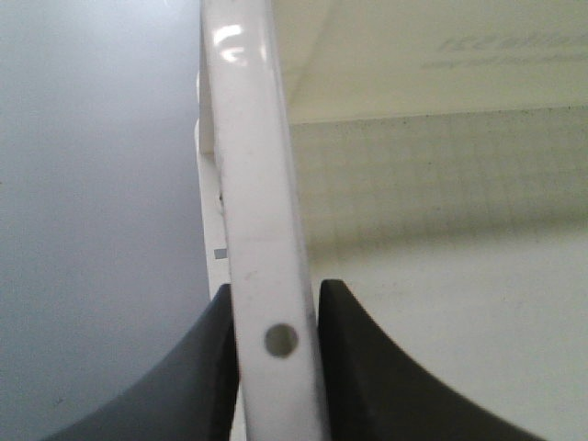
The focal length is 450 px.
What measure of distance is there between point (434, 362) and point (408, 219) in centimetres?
9.3

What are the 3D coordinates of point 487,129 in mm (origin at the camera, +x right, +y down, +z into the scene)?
(153, -52, 342)

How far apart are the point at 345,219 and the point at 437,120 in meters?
0.10

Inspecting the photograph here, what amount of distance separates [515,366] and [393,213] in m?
0.12

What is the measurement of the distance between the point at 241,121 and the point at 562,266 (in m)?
0.31

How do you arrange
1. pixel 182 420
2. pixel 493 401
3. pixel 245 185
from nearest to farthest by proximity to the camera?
1. pixel 182 420
2. pixel 245 185
3. pixel 493 401

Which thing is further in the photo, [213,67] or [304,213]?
[304,213]

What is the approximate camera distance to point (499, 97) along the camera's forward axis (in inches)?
13.11

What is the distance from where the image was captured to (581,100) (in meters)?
0.36

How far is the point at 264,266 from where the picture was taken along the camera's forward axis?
0.08m

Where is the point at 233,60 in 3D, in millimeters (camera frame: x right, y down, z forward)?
(-10, -28, 94)

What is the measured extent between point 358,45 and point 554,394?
0.26 m

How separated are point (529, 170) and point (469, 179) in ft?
0.16

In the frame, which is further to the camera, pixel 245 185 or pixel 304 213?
pixel 304 213

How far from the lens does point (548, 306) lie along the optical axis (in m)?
0.31

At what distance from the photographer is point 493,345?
294 millimetres

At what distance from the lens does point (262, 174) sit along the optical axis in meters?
0.09

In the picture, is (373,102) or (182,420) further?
(373,102)

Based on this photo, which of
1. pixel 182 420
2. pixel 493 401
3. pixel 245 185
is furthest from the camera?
pixel 493 401

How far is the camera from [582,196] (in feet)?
1.11

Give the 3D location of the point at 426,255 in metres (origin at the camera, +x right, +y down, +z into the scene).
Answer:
(0.098, 0.038, 0.309)

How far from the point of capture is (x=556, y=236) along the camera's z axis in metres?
0.33

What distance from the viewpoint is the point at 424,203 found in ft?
1.05
